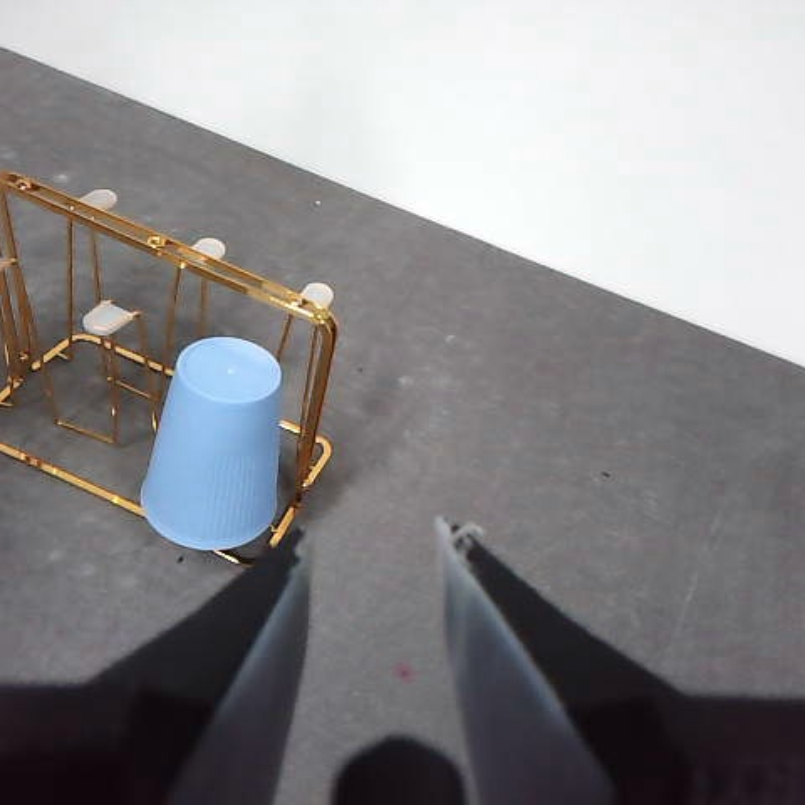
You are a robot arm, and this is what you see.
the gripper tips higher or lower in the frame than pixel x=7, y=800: Higher
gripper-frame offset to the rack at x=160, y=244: Left by 13 cm; up by 0 cm; forward by 31 cm
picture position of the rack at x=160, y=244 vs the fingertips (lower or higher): Higher
